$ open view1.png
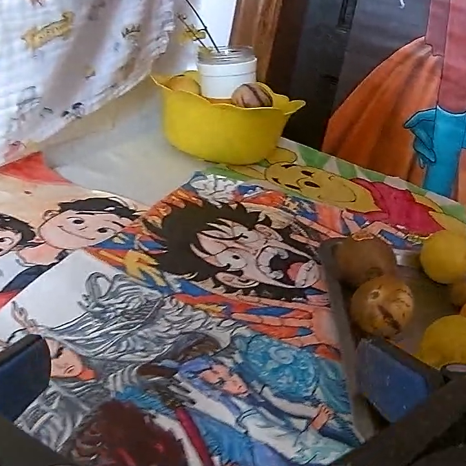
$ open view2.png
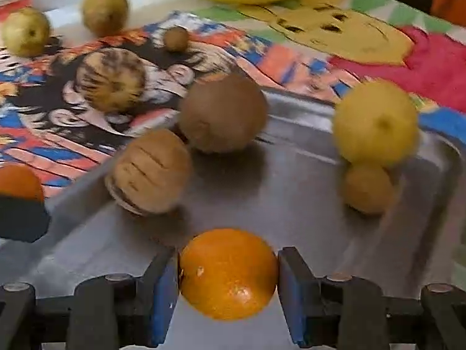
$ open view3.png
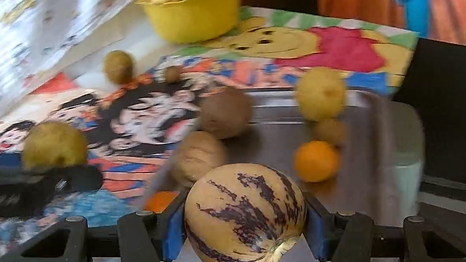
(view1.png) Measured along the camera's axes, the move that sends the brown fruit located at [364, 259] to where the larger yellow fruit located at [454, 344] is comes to 26mm to the right, 49mm down and 123mm back.
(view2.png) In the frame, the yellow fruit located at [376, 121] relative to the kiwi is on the right.
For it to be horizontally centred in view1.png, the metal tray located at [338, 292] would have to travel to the left.
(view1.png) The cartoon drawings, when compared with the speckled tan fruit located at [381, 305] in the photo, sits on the left.
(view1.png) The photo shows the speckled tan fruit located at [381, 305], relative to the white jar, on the right.
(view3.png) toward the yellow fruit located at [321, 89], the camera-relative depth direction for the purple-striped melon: farther
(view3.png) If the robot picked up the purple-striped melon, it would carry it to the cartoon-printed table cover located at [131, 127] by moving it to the left in the frame.
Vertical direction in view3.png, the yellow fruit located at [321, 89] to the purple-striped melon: down.
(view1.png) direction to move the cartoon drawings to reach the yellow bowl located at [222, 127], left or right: right
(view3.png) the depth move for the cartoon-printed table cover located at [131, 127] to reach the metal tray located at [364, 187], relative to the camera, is closer
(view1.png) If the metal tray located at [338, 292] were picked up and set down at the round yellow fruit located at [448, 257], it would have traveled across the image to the right.
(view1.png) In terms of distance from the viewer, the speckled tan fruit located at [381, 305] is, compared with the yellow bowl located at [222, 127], closer.
